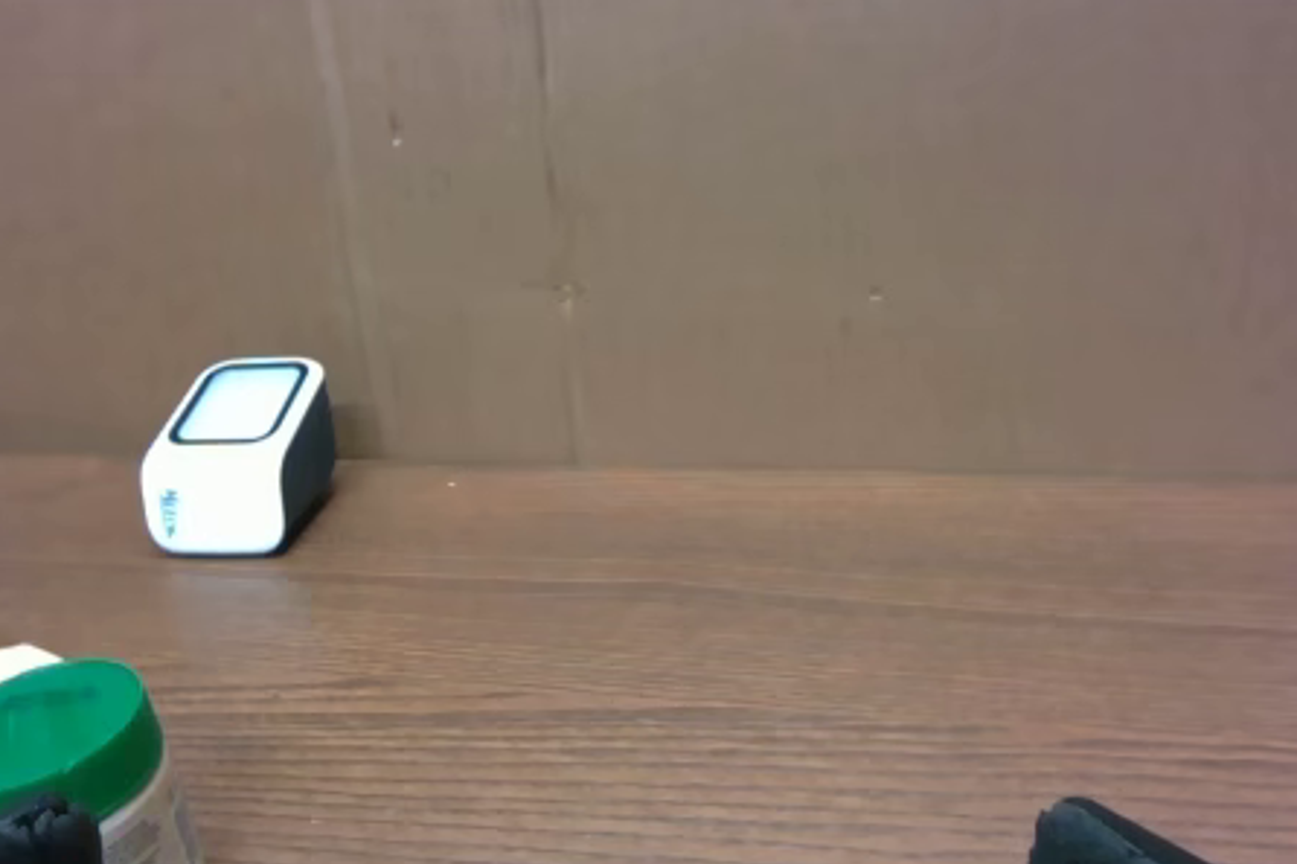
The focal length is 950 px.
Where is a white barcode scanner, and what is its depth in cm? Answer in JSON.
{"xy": [237, 458], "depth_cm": 55.0}
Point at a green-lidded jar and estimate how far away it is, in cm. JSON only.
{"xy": [45, 728], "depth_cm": 28.9}
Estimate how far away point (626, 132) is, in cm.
56.0
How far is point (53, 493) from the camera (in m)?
0.686
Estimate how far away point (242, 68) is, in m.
0.602
